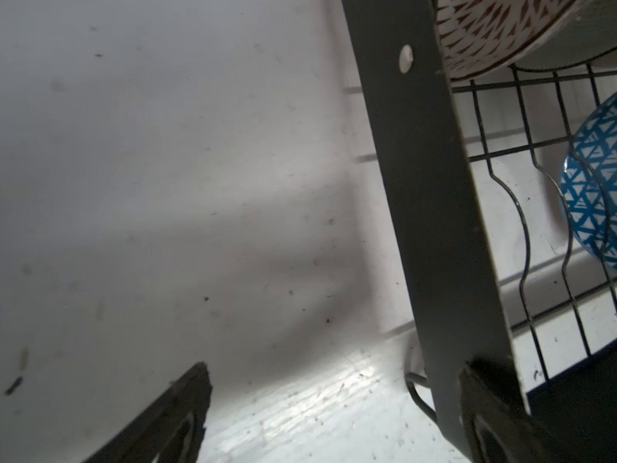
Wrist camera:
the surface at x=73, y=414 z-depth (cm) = 11.6
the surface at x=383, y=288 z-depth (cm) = 14.4
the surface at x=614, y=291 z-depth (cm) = 16.8
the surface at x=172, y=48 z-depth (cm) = 13.2
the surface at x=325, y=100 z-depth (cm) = 14.3
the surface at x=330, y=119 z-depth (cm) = 14.3
